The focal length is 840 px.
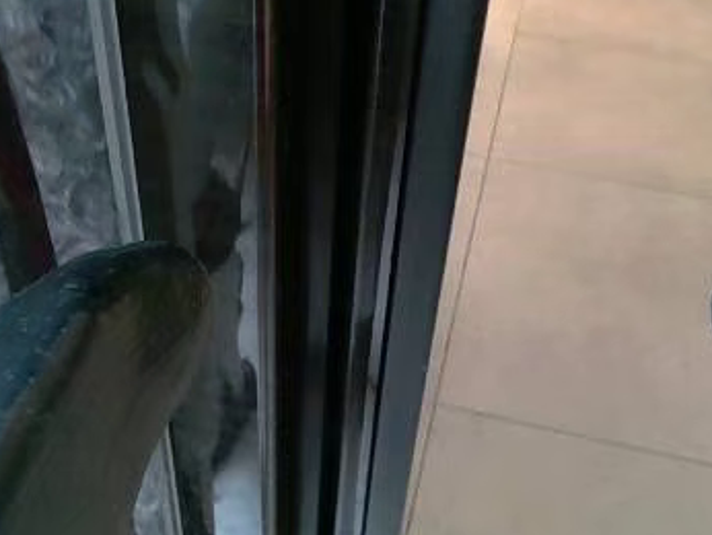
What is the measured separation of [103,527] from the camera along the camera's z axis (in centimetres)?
7.8

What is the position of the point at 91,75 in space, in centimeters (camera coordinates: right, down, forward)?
(-4.5, -3.3, 14.2)

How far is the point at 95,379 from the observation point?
72 mm

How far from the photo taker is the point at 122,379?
79 millimetres

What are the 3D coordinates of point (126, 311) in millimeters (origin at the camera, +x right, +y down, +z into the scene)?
(-22, 4, 80)

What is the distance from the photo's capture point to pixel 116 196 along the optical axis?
0.16 m

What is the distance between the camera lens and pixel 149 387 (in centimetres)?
8.7

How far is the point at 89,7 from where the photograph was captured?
0.440 feet

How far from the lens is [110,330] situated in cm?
7.6

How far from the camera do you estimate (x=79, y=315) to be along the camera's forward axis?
0.07 meters

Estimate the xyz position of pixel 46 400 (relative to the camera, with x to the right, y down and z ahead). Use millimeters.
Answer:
(-24, 10, 65)

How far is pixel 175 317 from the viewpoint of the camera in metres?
0.10
